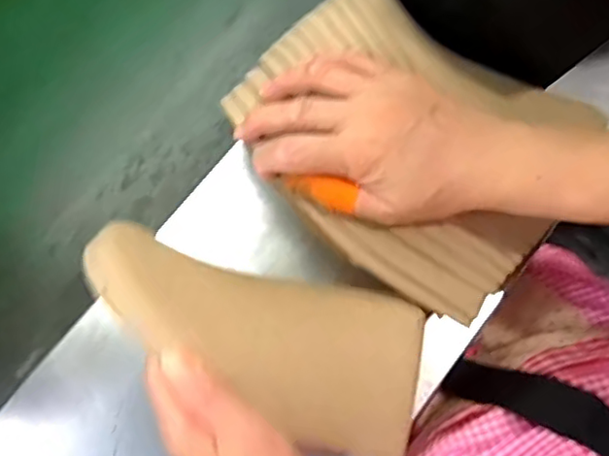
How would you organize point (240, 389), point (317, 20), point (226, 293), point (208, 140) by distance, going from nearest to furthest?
1. point (240, 389)
2. point (226, 293)
3. point (317, 20)
4. point (208, 140)

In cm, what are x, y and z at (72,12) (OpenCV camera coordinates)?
(-22.1, -20.6, 59.3)

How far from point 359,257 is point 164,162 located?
218mm

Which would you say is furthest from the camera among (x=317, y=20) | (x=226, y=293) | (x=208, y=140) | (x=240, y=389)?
(x=208, y=140)

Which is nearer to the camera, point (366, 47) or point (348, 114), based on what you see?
point (348, 114)

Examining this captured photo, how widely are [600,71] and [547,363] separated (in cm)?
25.1

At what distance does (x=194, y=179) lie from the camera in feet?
1.69

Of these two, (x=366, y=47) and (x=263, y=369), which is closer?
(x=263, y=369)

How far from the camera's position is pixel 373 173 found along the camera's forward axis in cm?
34.5

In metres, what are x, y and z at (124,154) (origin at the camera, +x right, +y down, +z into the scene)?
(-0.151, -0.062, 0.527)

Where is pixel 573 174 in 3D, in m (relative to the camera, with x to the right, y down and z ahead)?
(0.144, -0.029, 0.329)

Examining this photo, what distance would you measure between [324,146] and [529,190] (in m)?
0.12

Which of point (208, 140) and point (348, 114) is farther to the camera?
point (208, 140)

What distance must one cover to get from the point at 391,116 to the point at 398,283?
0.10 meters

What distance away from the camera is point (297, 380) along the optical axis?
13.78 inches

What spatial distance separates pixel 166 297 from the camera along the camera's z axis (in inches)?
13.73

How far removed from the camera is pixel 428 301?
0.38 m

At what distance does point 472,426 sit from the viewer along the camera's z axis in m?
0.40

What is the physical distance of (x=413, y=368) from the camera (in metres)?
0.38

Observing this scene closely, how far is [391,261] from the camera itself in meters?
0.38

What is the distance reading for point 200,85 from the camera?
0.53 meters

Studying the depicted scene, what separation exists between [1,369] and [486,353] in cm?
37.2

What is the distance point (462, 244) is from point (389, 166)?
83mm
